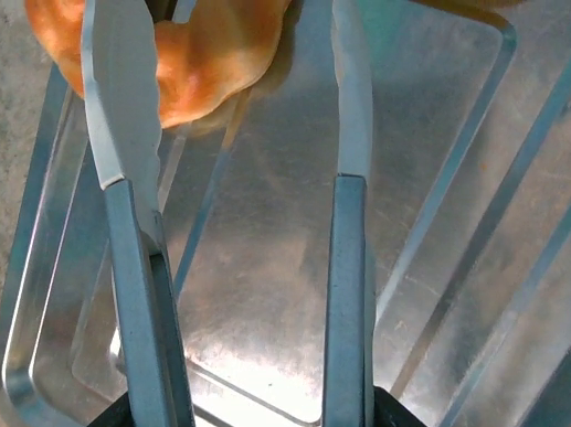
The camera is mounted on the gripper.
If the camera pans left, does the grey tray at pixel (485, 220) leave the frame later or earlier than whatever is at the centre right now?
Earlier

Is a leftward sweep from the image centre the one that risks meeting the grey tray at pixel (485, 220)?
No

